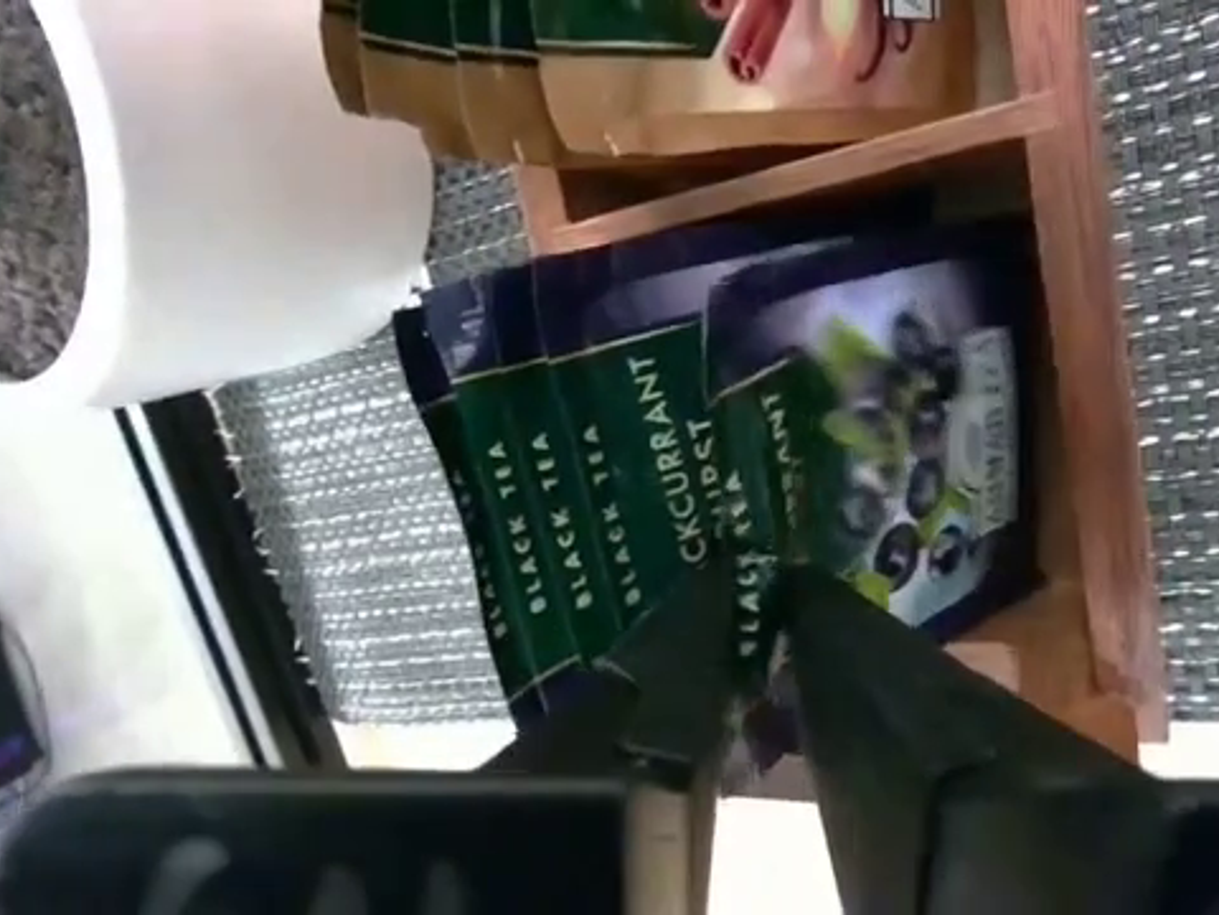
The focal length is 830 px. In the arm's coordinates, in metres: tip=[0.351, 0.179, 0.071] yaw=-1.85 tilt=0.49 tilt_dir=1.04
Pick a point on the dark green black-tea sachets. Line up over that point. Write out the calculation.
Dark green black-tea sachets: at (643, 471)
Where the gripper would land: (891, 501)
Offset right in the image ≈ -0.012 m
Offset up in the image ≈ 0.019 m
Image right, in the arm's axes = (cos(yaw), sin(yaw)) = (cos(-1.85), sin(-1.85)) = (-0.276, -0.961)
Image up, in the arm's axes = (-sin(yaw), cos(yaw)) = (0.961, -0.276)
Move = offset right × image right + offset up × image up = -0.012 × (-0.276, -0.961) + 0.019 × (0.961, -0.276) = (0.022, 0.006) m
Target = tip + move = (0.351, 0.179) + (0.022, 0.006) = (0.373, 0.185) m
Distance to move = √(0.022² + 0.006²) = 0.023 m
Lined up to begin with (within 0.02 m)? 0.023 ≥ 0.02, so no
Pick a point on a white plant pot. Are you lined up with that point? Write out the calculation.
White plant pot: at (209, 207)
Where the gripper would land: (891, 501)
Offset right in the image ≈ -0.102 m
Offset up in the image ≈ 0.055 m
Image right, in the arm's axes = (cos(yaw), sin(yaw)) = (cos(-1.85), sin(-1.85)) = (-0.276, -0.961)
Image up, in the arm's axes = (-sin(yaw), cos(yaw)) = (0.961, -0.276)
Move = offset right × image right + offset up × image up = -0.102 × (-0.276, -0.961) + 0.055 × (0.961, -0.276) = (0.081, 0.083) m
Target = tip + move = (0.351, 0.179) + (0.081, 0.083) = (0.432, 0.262) m
Distance to move = √(0.081² + 0.083²) = 0.116 m
Lined up (within 0.02 m)? 0.116 ≥ 0.02, so no
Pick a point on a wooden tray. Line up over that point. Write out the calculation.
Wooden tray: at (1090, 382)
Where the gripper would land: (891, 501)
Offset right in the image ≈ 0.035 m
Offset up in the image ≈ 0.031 m
Image right, in the arm's axes = (cos(yaw), sin(yaw)) = (cos(-1.85), sin(-1.85)) = (-0.276, -0.961)
Image up, in the arm's axes = (-sin(yaw), cos(yaw)) = (0.961, -0.276)
Move = offset right × image right + offset up × image up = 0.035 × (-0.276, -0.961) + 0.031 × (0.961, -0.276) = (0.020, -0.042) m
Target = tip + move = (0.351, 0.179) + (0.020, -0.042) = (0.371, 0.137) m
Distance to move = √(0.020² + (-0.042)²) = 0.047 m
Lined up to begin with (within 0.02 m)? 0.047 ≥ 0.02, so no
